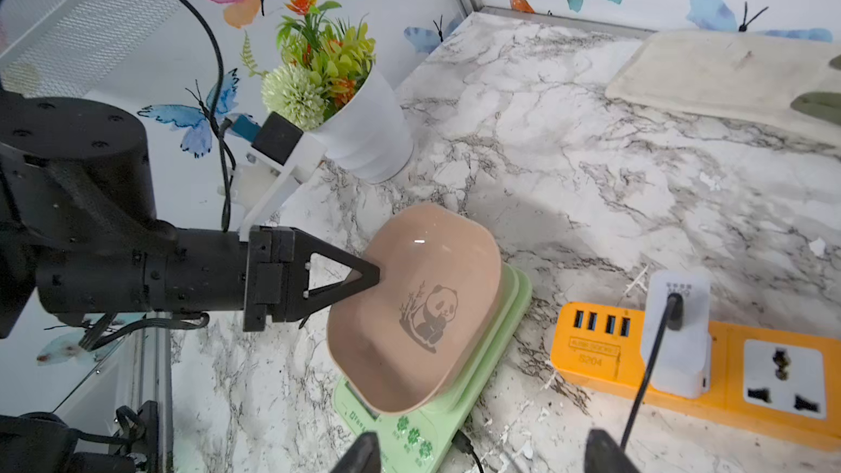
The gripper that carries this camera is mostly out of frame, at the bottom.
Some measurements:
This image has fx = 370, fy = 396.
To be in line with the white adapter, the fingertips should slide 4.0 inches to the right.
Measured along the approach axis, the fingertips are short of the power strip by 4.3 inches.
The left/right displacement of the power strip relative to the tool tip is 2.7 inches to the right.
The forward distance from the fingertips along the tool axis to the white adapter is 3.2 inches.
